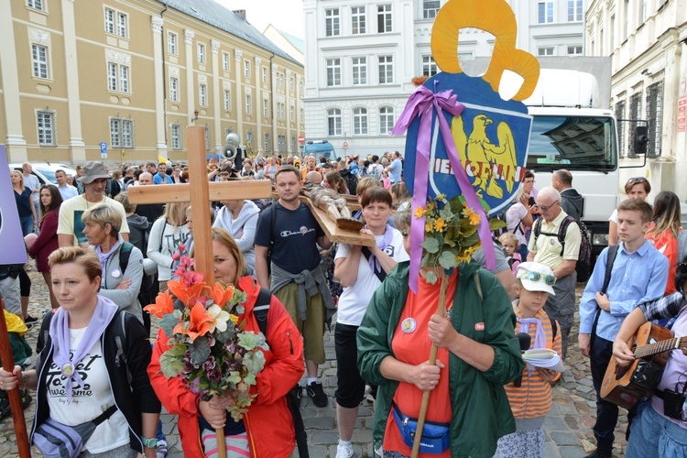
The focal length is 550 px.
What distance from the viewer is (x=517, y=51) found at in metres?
2.52

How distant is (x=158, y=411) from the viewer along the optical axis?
9.82ft

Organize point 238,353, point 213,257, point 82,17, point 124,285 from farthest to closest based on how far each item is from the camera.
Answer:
point 82,17
point 124,285
point 213,257
point 238,353

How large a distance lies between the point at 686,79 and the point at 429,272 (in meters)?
16.6

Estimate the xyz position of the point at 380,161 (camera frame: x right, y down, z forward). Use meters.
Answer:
(1.71, -3.10, 25.25)

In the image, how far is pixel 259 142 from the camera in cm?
5756

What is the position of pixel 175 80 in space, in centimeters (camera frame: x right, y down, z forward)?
(-1329, -1177, 4328)

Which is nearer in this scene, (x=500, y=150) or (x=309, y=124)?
(x=500, y=150)

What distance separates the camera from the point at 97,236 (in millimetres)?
4117

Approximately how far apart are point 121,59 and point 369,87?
58.5 ft

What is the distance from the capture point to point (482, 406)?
236 cm

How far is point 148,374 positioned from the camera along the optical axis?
2848mm

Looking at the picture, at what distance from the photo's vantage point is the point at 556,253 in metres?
5.36

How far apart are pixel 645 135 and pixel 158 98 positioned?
37.3 meters

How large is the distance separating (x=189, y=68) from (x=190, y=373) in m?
45.9

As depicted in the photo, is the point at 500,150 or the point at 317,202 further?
the point at 317,202

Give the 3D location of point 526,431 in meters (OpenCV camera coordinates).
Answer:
(1.09, 1.21, 3.25)

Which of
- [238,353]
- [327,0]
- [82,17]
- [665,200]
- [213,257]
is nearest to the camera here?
[238,353]

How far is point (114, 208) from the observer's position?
166 inches

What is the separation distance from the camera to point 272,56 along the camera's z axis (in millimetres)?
59375

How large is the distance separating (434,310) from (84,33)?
37143 millimetres

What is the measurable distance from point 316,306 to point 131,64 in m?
37.9

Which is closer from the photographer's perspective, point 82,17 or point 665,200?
point 665,200
